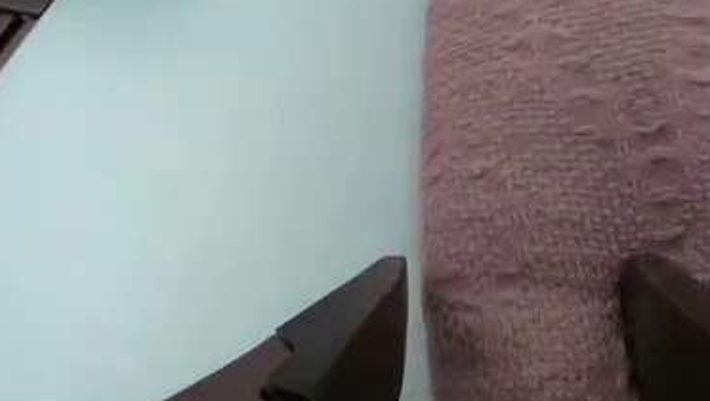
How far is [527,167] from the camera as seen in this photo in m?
0.111

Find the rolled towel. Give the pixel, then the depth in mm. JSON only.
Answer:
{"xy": [642, 121], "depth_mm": 108}

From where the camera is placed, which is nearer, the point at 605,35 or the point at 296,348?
the point at 296,348

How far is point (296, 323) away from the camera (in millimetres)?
78

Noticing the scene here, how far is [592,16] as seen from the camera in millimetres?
119

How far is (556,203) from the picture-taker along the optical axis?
10.7 cm

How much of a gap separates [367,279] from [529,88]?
0.051 metres

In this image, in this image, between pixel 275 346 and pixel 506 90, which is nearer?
pixel 275 346

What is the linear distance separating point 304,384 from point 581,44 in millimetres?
88

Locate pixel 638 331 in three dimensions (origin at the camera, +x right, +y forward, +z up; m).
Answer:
(0.045, 0.093, -0.021)

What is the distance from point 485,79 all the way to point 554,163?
0.023m

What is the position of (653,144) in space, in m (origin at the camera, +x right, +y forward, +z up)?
(0.055, 0.106, 0.010)

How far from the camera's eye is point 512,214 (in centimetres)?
10.8

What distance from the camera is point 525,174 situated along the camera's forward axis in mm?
110

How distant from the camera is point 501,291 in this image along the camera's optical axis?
0.342 feet

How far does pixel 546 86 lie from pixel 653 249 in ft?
0.121

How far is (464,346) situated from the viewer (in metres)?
0.103

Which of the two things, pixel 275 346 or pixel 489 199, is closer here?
pixel 275 346
